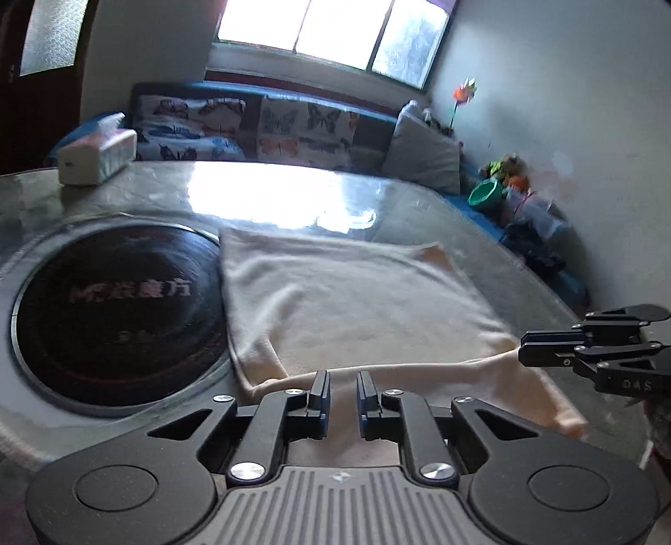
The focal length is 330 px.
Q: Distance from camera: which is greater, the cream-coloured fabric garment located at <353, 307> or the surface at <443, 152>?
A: The surface at <443, 152>, it's more distant.
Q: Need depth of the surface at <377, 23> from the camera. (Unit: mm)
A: I'd say 2362 mm.
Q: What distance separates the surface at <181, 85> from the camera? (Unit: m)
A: The camera is 1.51 m from the surface at <181, 85>.
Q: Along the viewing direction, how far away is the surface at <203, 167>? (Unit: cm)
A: Approximately 51 cm.
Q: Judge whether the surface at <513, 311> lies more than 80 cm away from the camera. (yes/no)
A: no
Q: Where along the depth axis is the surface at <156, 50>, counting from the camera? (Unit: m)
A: It's about 1.35 m away.
